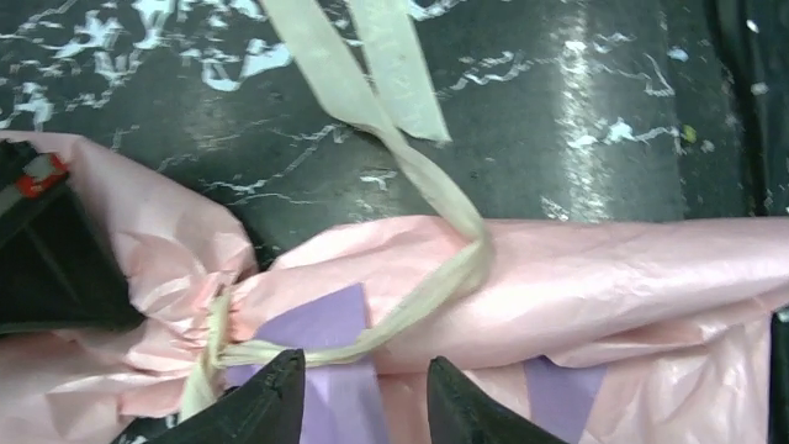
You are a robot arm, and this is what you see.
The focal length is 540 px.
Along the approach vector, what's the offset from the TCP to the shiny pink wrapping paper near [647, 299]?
The gripper's remaining advance to be level with the shiny pink wrapping paper near [647, 299] is 22 millimeters.
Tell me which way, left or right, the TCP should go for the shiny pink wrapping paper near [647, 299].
In the photo, the shiny pink wrapping paper near [647, 299] is found to the right of the gripper.
